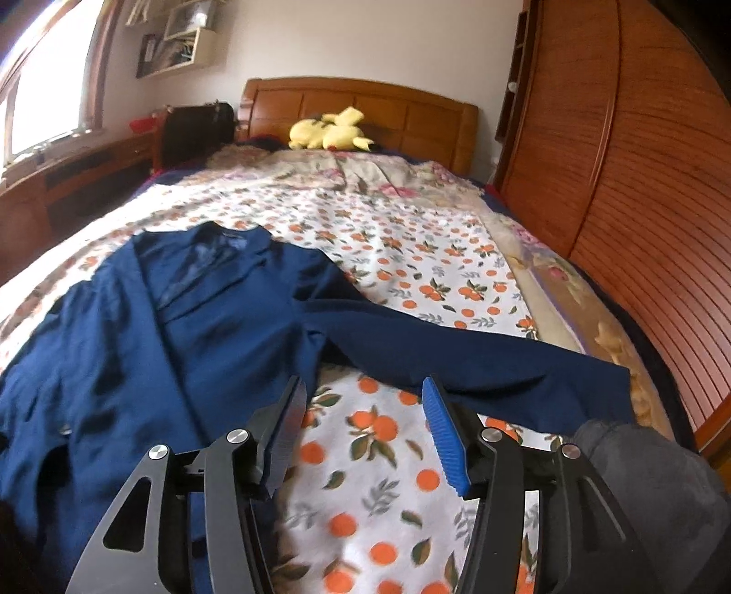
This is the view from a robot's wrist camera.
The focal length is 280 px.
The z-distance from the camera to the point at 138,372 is 22.7 cm.
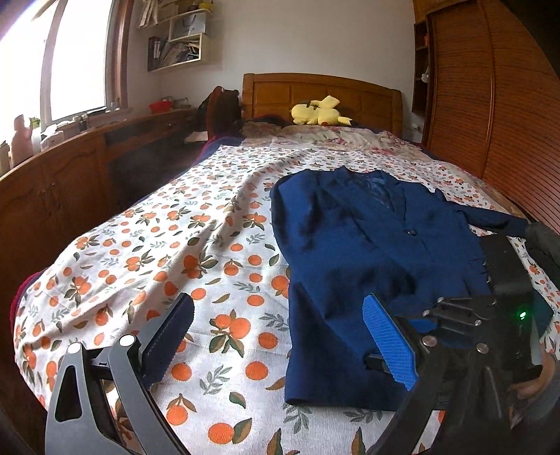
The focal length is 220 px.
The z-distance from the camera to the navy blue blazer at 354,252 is 32.3 cm.
